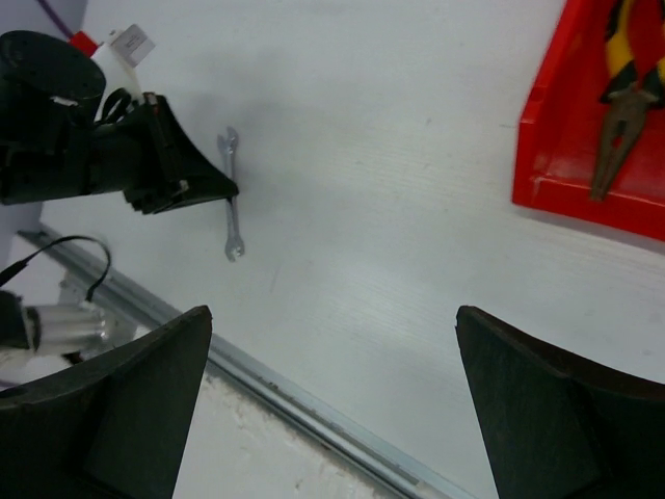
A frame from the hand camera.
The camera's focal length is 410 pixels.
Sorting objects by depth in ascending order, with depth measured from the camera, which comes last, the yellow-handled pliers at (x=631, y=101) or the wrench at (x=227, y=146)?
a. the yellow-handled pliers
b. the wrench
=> b
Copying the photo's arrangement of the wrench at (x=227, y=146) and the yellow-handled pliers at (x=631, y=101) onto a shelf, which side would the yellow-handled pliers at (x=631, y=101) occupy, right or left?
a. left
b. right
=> b
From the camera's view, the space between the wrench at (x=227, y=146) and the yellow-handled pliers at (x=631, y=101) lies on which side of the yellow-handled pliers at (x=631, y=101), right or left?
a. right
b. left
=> b
